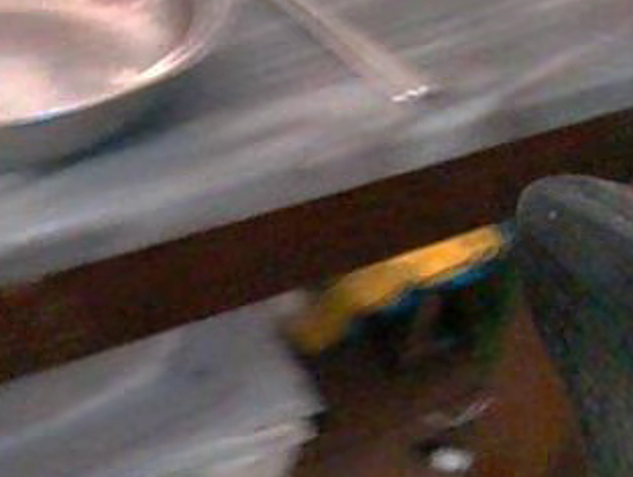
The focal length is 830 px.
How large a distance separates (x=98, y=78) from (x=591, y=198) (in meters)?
0.23

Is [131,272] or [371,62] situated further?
[371,62]

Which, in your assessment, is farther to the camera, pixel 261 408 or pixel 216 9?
pixel 261 408

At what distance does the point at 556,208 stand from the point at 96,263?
17.8cm

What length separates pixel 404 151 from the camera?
0.29m

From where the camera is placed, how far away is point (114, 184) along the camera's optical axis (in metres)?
0.25

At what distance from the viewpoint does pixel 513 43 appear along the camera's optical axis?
0.34 metres

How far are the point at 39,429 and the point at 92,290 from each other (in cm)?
53.4

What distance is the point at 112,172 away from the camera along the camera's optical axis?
0.25m

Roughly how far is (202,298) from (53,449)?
50.8 cm

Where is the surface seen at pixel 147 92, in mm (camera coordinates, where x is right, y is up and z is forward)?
(-50, 43, 240)

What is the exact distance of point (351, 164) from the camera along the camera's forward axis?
0.28 meters

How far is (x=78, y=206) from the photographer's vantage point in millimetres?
239

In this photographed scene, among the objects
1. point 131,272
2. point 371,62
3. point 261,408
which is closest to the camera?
point 131,272

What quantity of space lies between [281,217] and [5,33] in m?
0.13

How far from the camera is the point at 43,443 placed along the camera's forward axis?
0.73 meters

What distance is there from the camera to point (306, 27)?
1.118 feet

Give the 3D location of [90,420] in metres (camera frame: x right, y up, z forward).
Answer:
(-0.206, -0.166, 0.757)

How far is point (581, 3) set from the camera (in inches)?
15.11

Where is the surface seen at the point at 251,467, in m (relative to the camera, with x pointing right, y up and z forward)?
(-0.068, -0.229, 0.866)

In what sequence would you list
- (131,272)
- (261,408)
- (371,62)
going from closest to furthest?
(131,272) < (371,62) < (261,408)

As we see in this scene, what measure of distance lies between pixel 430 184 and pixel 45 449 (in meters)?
0.54
